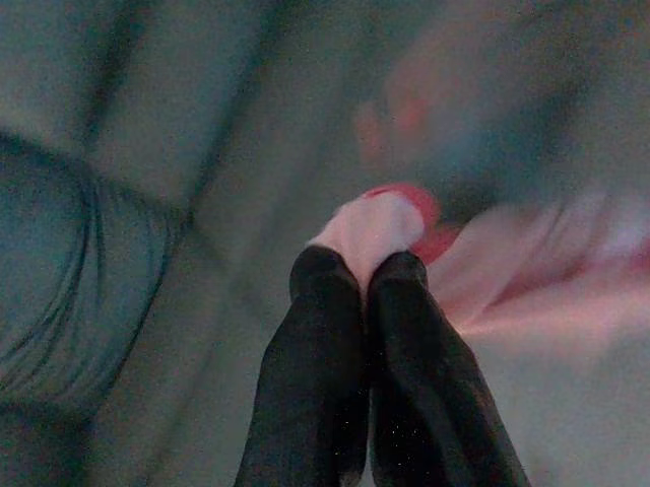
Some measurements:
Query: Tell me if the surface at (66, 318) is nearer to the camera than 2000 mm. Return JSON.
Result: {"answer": true}
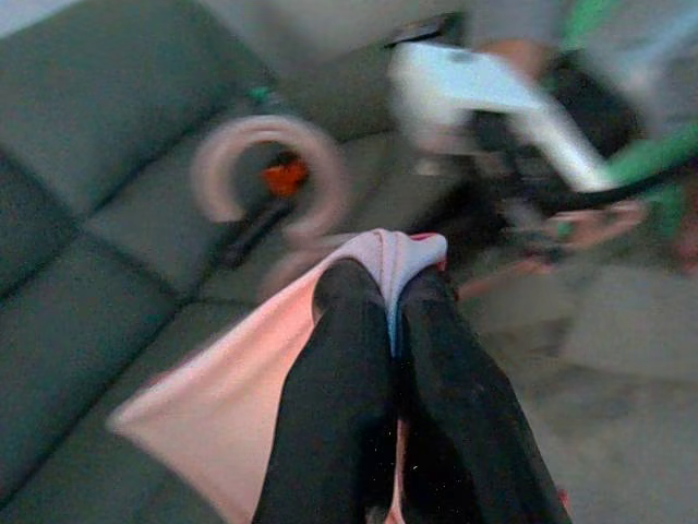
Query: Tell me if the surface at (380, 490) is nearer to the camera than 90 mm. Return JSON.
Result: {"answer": true}
